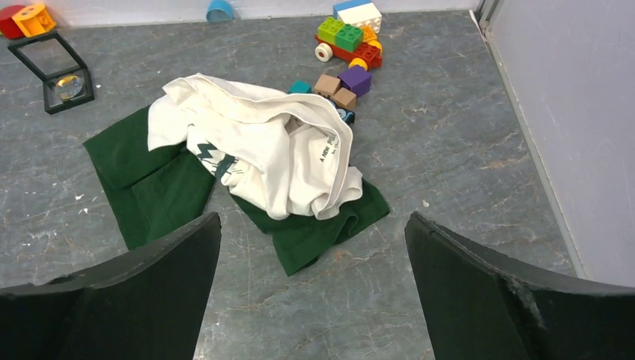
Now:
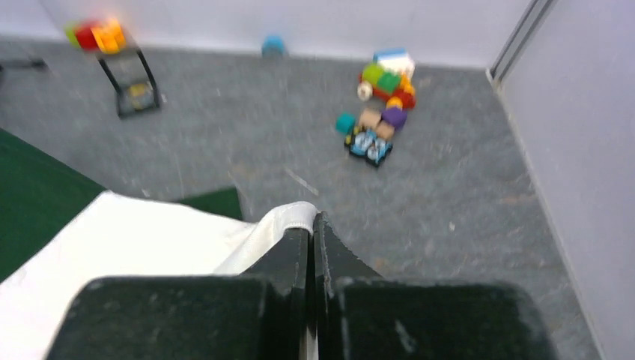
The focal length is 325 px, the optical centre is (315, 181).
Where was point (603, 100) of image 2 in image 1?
[607, 30]
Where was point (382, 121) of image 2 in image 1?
[340, 88]
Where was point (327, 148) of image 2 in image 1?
hidden
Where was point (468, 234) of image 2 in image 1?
[445, 210]
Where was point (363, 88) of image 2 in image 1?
[321, 50]
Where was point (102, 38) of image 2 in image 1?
[26, 26]
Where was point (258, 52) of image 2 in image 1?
[204, 19]
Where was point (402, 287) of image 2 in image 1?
on the gripper
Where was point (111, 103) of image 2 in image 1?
[39, 98]
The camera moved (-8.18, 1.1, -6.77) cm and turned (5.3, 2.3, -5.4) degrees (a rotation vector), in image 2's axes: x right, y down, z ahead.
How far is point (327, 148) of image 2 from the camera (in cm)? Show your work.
In image 1: hidden, so can't triangulate
Estimated depth ~ 53.8 cm
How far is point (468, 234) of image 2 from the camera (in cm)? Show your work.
In image 1: (445, 210)
Lens distortion: small
Without the rotation = (445, 210) rotated by (-5.3, -2.3, 5.4) degrees = (427, 252)
Disparity in x = 427 - 468 = -41 px
Pixels from centre = 427 - 315 = 112 px
Depth = (focal length * move right - pixels from centre * move ahead) / disparity = (325 * (-8.18) - 112 * (-6.77)) / (-41) = (-2658.5 - (-758.24)) / (-41) = -1900.26 / (-41) = 46.3 cm
